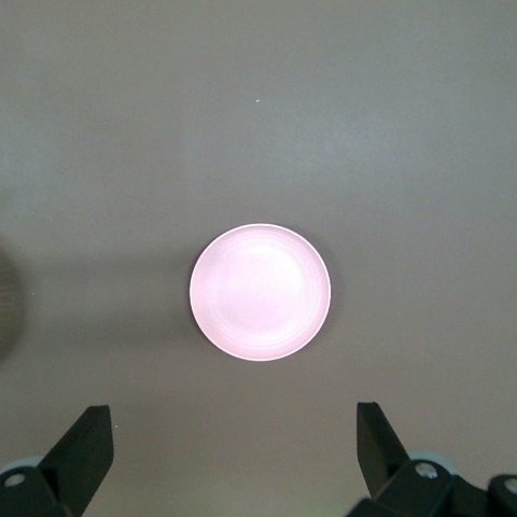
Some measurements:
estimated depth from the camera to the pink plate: 59.9 cm
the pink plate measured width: 19.7 cm
